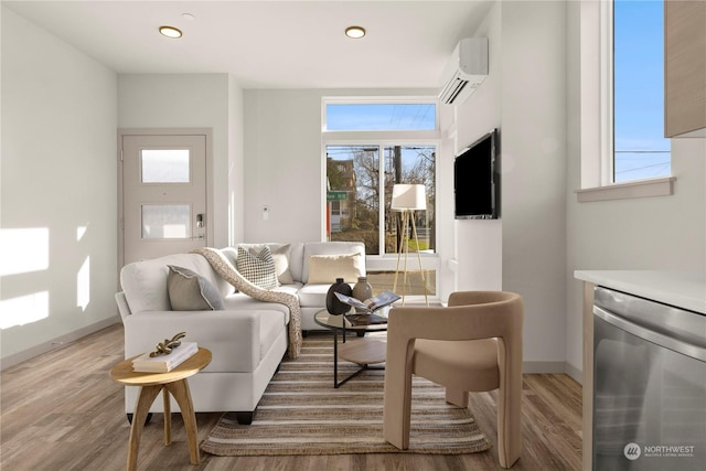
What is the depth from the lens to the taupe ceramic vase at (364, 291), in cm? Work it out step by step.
Edges: (362, 276), (362, 302)
Real size parallel to the image plane ≈ 18.9 cm
Size in pixels = 302 - 276 = 26 px
Focal length ≈ 400 px
Distance = focal length * real size / size in pixels = 400 * 18.9 / 26 = 290.8 cm
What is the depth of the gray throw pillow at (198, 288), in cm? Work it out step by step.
Edges: (167, 292), (219, 292)
Real size parallel to the image plane ≈ 30.0 cm
Size in pixels = 219 - 167 = 52 px
Distance = focal length * real size / size in pixels = 400 * 30.0 / 52 = 230.8 cm
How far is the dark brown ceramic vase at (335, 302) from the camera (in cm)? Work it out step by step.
Edges: (338, 277), (338, 315)
Real size parallel to the image plane ≈ 27.6 cm
Size in pixels = 315 - 277 = 38 px
Distance = focal length * real size / size in pixels = 400 * 27.6 / 38 = 290.5 cm
